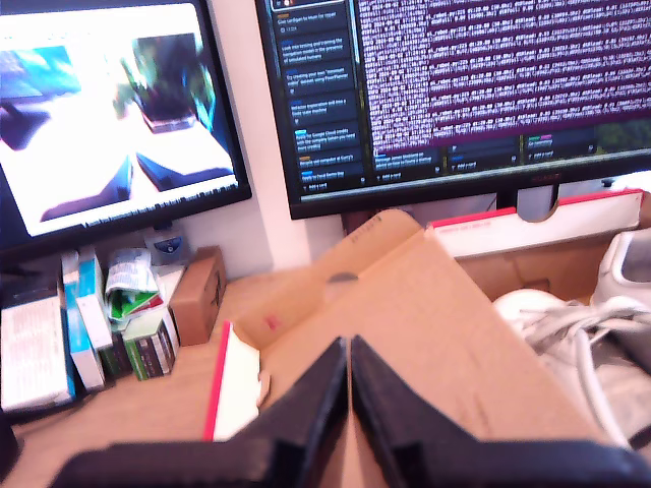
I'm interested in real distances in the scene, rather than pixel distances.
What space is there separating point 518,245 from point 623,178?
192 millimetres

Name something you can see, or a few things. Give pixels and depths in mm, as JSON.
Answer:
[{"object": "white shoes", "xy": [580, 337], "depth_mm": 263}]

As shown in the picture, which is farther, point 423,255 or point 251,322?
point 251,322

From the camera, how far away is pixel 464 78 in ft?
1.505

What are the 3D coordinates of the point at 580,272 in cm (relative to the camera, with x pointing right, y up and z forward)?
(24.6, -2.0, 46.8)

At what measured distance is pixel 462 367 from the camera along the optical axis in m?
0.261

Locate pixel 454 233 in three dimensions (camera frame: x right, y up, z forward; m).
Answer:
(0.110, 0.019, 0.433)

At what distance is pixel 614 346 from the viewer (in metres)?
0.318

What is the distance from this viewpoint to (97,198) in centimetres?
45.6

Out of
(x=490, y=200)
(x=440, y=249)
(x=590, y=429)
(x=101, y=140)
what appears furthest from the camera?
(x=490, y=200)

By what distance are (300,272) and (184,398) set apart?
15.4 cm

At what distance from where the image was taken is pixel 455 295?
1.041 ft

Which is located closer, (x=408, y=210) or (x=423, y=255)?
(x=423, y=255)

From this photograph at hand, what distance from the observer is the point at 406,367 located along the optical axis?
29.4 cm

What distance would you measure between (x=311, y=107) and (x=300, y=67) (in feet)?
0.125

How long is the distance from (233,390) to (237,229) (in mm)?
293

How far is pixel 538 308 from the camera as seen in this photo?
0.390 meters

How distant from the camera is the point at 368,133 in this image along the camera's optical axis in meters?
0.473
